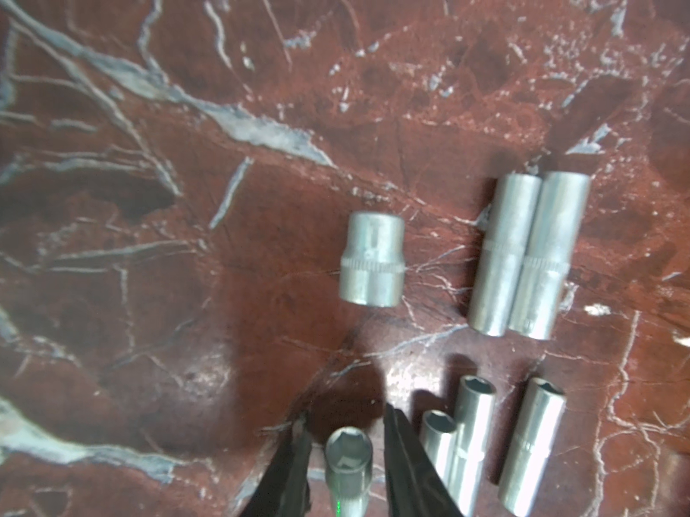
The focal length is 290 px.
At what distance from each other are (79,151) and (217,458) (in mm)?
94

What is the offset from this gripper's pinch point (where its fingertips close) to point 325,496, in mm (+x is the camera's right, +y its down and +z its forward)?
(-8, 30, 9)

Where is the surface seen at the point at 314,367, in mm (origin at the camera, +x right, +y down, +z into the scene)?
(-10, 34, 95)

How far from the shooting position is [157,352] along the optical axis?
0.287 feet

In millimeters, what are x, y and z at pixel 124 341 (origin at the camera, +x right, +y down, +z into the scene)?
(-65, 23, 86)

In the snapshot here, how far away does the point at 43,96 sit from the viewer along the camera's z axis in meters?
0.073

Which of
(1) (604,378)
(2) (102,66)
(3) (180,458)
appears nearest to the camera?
(2) (102,66)

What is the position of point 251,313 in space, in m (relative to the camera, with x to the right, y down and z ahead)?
(-0.029, 0.016, 0.090)

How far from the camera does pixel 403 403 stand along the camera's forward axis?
10.3cm

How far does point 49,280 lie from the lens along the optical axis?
80mm

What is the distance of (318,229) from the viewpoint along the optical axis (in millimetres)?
88

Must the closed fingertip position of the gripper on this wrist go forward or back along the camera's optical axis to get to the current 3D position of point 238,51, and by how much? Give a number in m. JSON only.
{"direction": "back", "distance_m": 0.018}

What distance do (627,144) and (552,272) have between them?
0.178ft

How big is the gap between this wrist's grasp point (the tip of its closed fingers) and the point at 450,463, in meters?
0.039

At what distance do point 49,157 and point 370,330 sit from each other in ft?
0.325

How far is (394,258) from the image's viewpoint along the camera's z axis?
0.076 m

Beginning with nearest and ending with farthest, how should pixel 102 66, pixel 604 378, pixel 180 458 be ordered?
pixel 102 66
pixel 180 458
pixel 604 378

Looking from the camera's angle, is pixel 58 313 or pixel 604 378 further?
pixel 604 378

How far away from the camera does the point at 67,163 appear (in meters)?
0.076

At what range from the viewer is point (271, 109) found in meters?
0.081

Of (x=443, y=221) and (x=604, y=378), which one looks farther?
(x=604, y=378)

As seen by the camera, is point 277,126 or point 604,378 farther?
point 604,378

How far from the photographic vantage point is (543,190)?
8.6 cm

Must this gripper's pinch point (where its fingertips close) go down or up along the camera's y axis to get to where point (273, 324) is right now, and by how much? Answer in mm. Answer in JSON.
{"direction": "up", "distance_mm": 31}

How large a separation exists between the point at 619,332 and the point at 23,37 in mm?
204

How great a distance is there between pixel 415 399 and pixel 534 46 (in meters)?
0.114

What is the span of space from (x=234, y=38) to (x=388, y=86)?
0.043m
